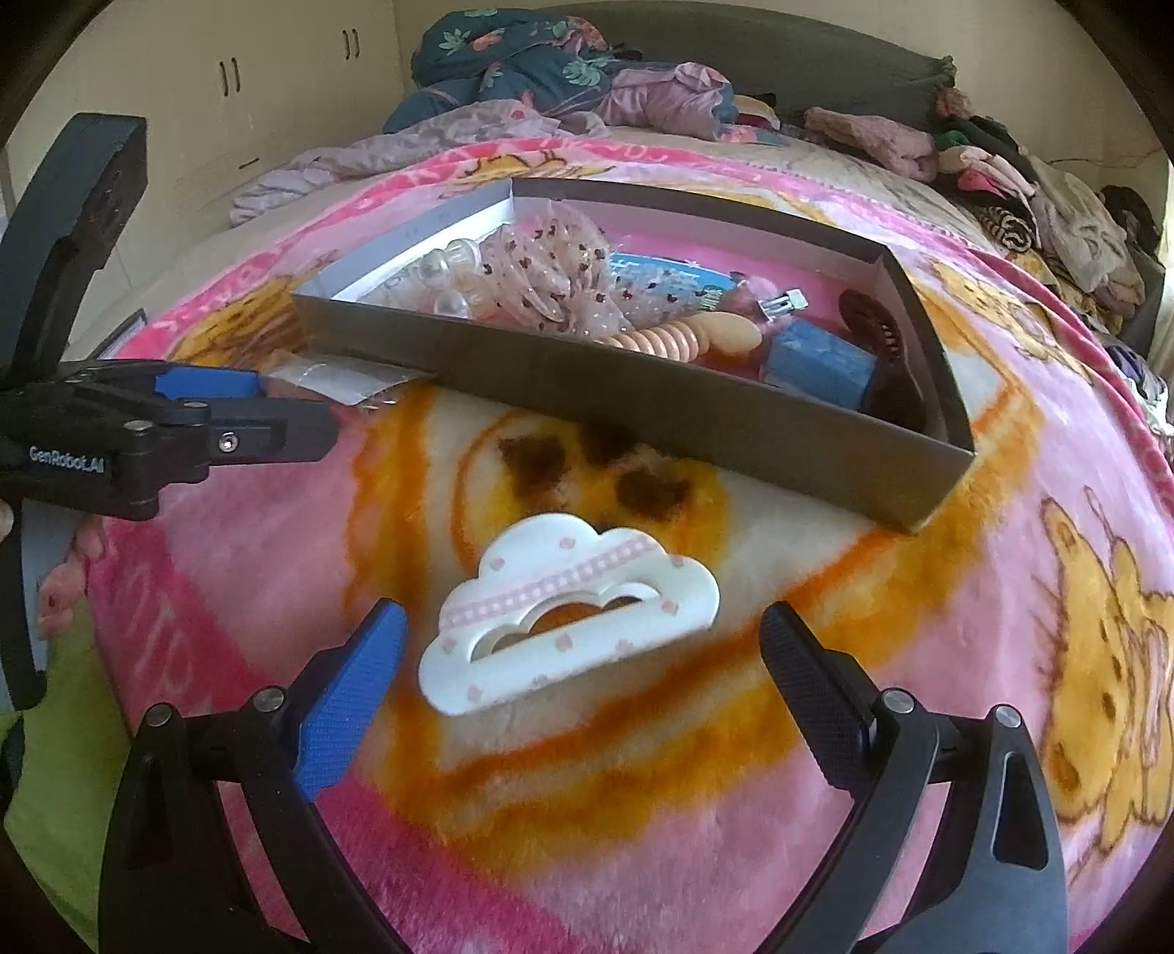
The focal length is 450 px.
### If the arm must stay on the far side of the blue block at (815, 360) from the white cloud-shaped hair clip, which side of the blue block at (815, 360) should it be on, left or right?
(1) right
(2) left
(1)

### If a push sent the white cloud-shaped hair clip sliding toward the blue block at (815, 360), which direction would it head from the camera's viewpoint, right or left?
(1) left
(2) right
(2)

